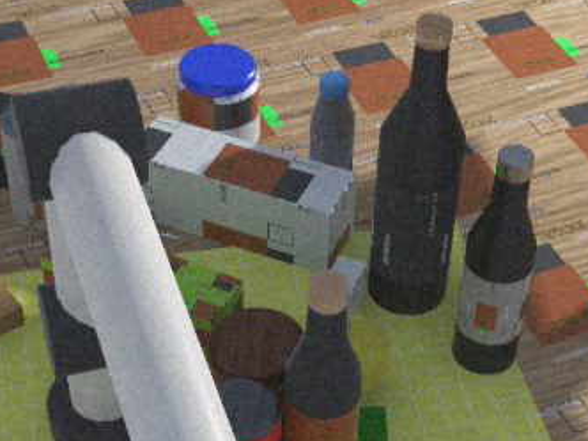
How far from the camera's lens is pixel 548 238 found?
1.407 meters

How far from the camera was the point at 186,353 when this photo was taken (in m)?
0.843

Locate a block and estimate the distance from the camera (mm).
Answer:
[372,433], 1165 mm

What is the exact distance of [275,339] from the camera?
114.0 cm

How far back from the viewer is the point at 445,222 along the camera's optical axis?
4.109ft

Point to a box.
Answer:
[248,195]

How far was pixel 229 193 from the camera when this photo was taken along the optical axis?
1342 millimetres

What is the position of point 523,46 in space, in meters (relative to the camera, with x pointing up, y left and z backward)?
(0.207, -0.274, -1.666)

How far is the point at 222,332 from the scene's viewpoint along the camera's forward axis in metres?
1.145

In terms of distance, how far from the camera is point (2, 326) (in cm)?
128.1

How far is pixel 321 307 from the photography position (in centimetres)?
100.9

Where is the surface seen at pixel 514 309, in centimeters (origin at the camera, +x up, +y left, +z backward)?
(-7.7, -19.3, -121.1)
